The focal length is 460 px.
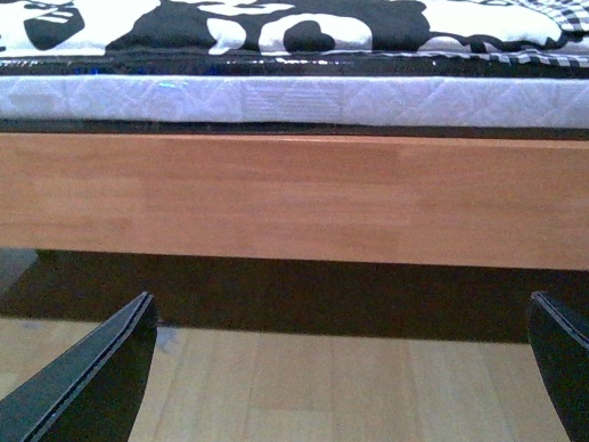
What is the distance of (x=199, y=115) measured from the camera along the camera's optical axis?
1.654ft

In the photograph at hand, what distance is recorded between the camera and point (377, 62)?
0.476 m

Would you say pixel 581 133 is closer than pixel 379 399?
Yes

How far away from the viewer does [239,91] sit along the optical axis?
489mm

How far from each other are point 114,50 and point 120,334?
0.506 meters

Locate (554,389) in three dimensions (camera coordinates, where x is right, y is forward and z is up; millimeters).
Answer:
(52, 90, -34)

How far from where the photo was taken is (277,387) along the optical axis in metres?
0.702

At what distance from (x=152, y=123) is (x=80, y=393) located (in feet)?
1.589

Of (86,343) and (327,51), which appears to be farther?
(327,51)

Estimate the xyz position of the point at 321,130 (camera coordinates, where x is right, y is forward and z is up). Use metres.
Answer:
(0.030, 0.502, 0.101)

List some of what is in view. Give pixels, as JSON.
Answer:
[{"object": "wooden side rail", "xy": [302, 193]}]

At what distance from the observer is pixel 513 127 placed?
19.15 inches

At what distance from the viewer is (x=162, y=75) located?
498 millimetres

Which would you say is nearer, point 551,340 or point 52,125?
point 551,340

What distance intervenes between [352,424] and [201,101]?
48.4cm

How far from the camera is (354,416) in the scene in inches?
25.94

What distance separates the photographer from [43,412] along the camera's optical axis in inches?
2.61

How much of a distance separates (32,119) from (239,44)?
25.9cm
